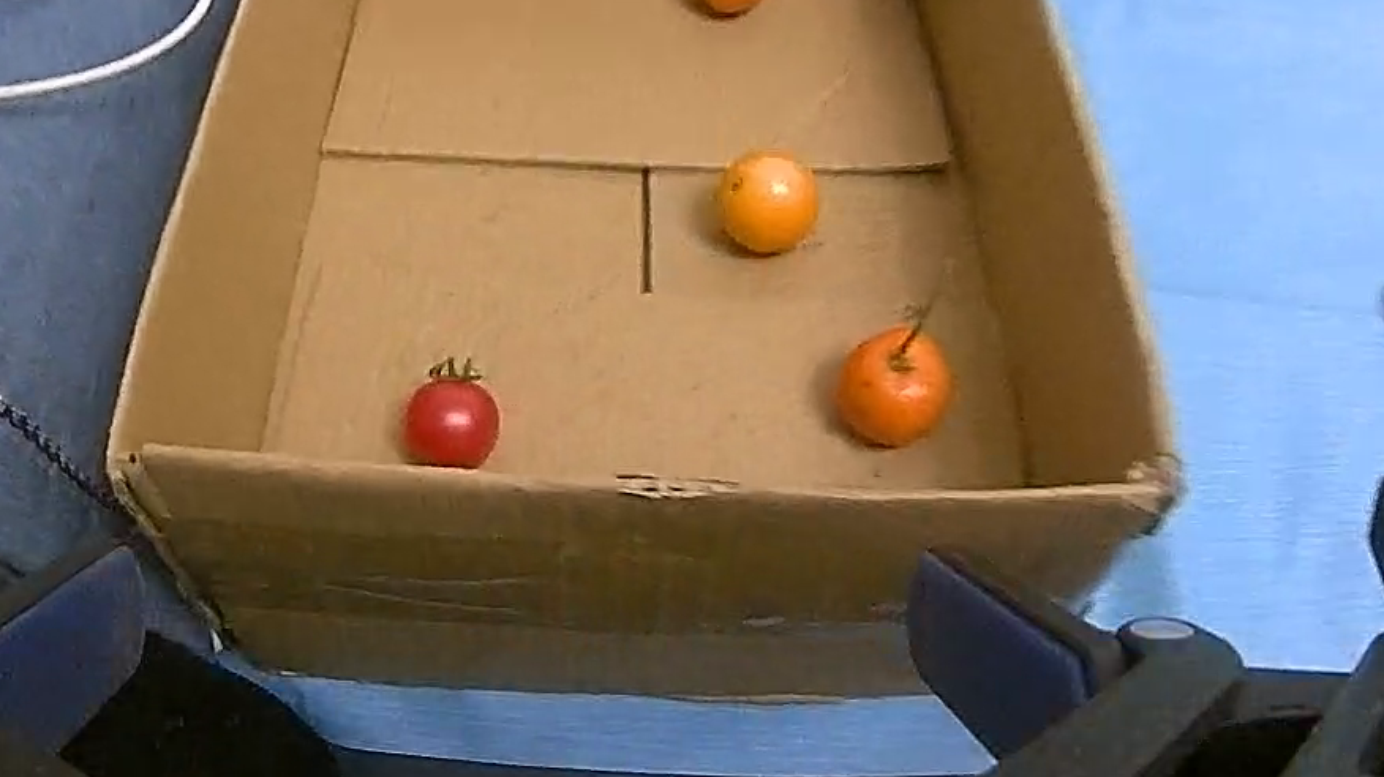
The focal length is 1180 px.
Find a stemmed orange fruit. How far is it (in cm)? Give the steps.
Location: (893, 389)
Endpoints: (837, 418), (947, 363)
Apparent span = √((947 - 837)² + (418 - 363)²) = 123 px
Actual span ≈ 4.1 cm
Distance = focal length × actual span / apparent span = 1180 × 4.1 / 123 = 39.3 cm
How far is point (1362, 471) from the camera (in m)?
0.385
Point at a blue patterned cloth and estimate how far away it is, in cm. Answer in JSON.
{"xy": [1277, 161], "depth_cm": 49.2}
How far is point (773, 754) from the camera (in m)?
0.354
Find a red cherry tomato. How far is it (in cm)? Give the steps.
Location: (451, 422)
Endpoints: (401, 407), (501, 419)
Apparent span = √((501 - 401)² + (419 - 407)²) = 101 px
Actual span ≈ 3.3 cm
Distance = focal length × actual span / apparent span = 1180 × 3.3 / 101 = 38.6 cm
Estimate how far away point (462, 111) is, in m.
0.494
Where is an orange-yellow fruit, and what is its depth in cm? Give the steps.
Location: (767, 201)
Endpoints: (713, 205), (819, 205)
Apparent span = 819 - 713 = 106 px
Actual span ≈ 3.9 cm
Distance = focal length × actual span / apparent span = 1180 × 3.9 / 106 = 43.4 cm
